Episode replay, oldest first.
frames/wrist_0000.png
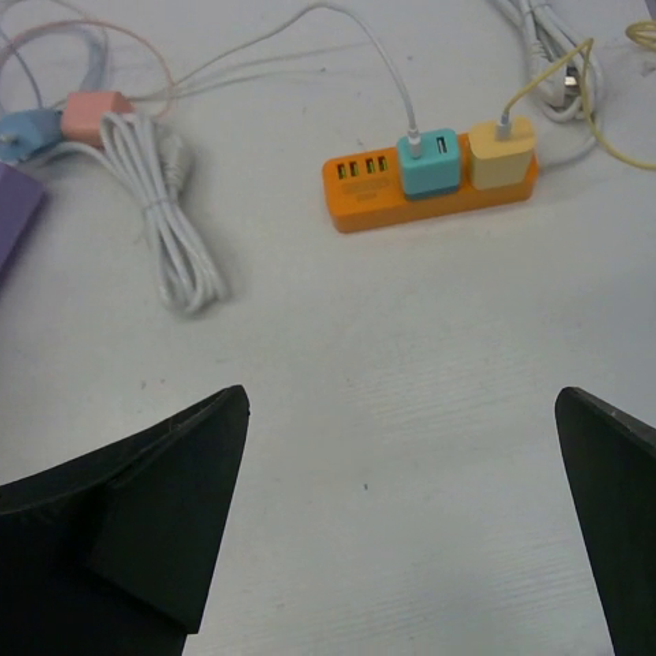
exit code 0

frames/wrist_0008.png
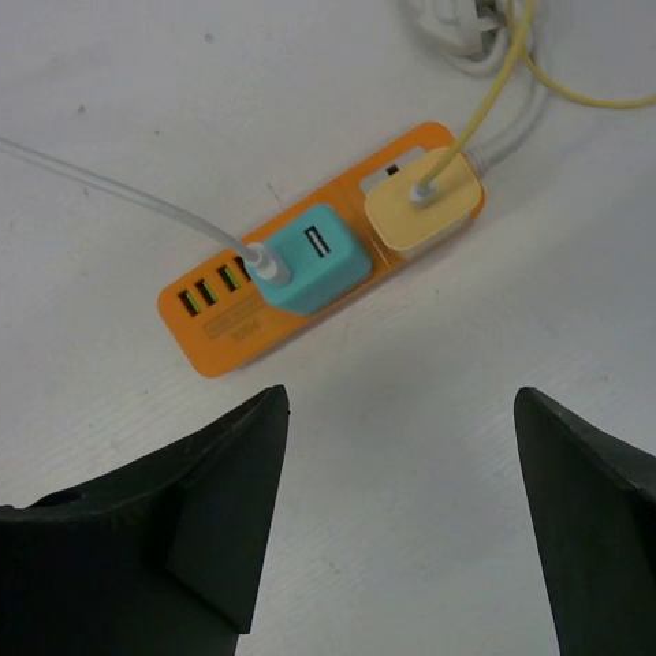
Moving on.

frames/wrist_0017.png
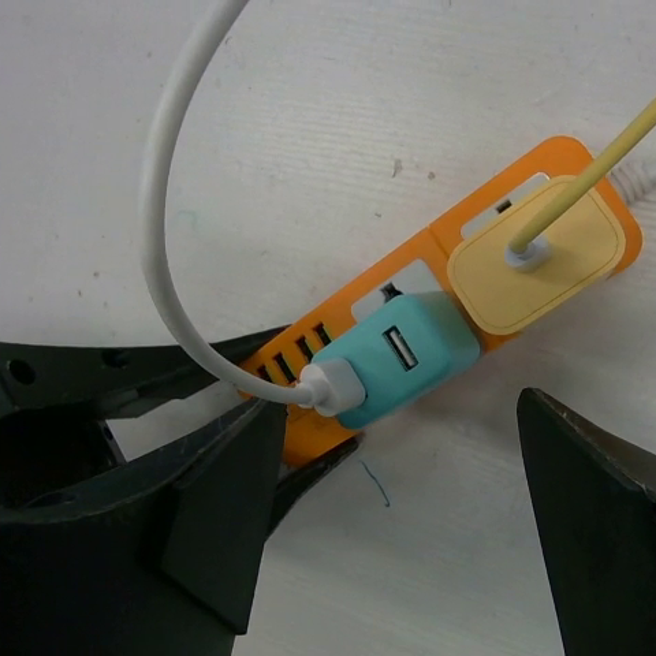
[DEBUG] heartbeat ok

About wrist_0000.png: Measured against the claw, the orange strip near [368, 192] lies left.
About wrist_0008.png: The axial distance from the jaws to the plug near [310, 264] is 7 cm.
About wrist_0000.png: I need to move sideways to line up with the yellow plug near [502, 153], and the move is 6 cm right.
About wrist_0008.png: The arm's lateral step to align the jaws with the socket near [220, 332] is 8 cm left.
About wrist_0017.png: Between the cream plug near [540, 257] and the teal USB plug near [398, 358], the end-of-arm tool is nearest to the teal USB plug.
